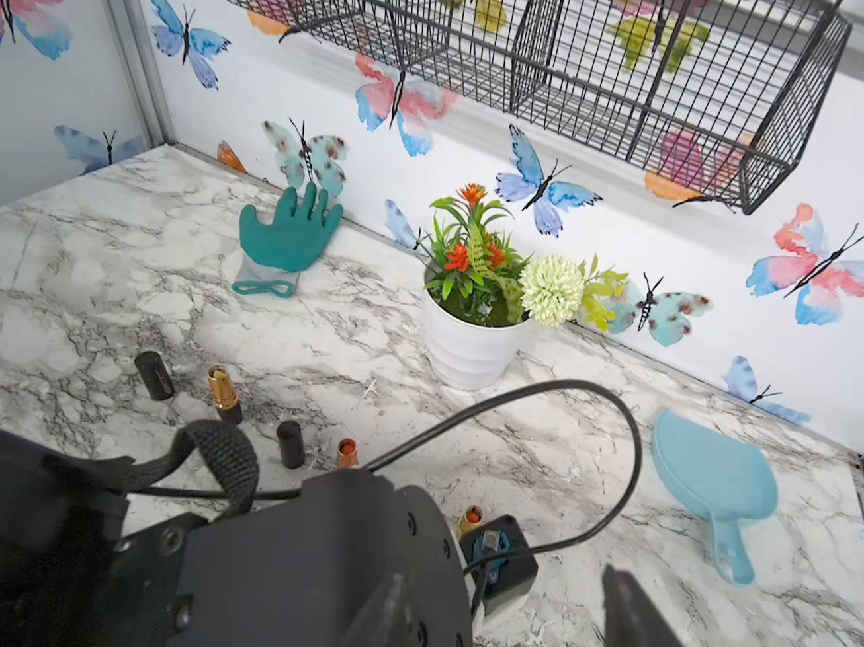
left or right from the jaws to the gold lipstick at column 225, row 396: Left.
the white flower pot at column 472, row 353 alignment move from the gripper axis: 26 mm to the left and 119 mm down.
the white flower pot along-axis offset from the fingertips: 342 mm.
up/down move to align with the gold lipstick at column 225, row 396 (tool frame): 127 mm down.
